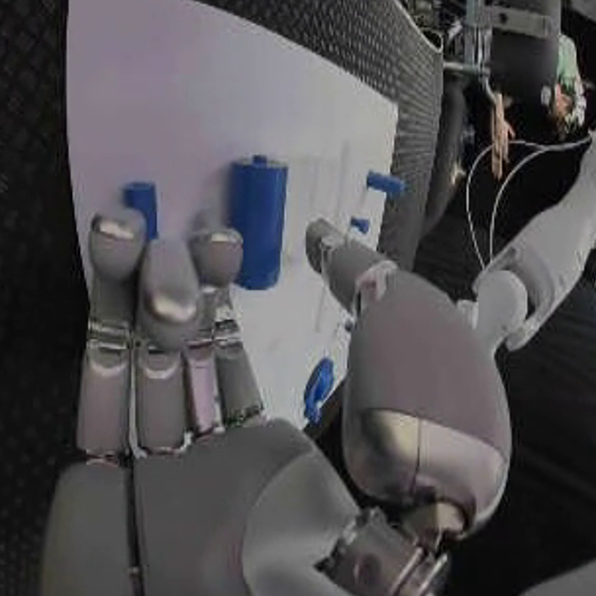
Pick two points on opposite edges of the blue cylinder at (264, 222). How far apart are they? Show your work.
Actual size ≈ 3.1 cm
Endpoints: (230, 222), (283, 222)
Size in pixels = 283 − 230 = 53 px
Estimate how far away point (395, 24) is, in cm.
26.9
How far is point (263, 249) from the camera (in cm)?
15.0
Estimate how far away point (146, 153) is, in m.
0.113
